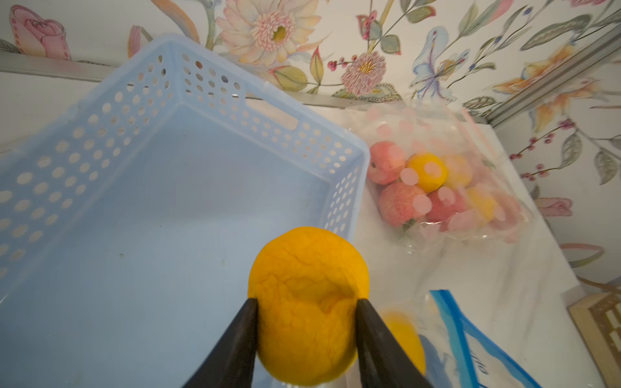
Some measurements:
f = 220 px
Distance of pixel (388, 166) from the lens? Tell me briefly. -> Close to 31.0 centimeters.
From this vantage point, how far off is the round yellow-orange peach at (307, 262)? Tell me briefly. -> Somewhere near 8.9 centimeters.
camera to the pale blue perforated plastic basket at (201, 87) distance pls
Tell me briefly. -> Roughly 26.1 centimeters.
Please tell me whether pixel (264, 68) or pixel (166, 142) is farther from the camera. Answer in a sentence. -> That would be pixel (264, 68).
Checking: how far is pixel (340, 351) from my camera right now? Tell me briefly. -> Around 8.1 centimeters.
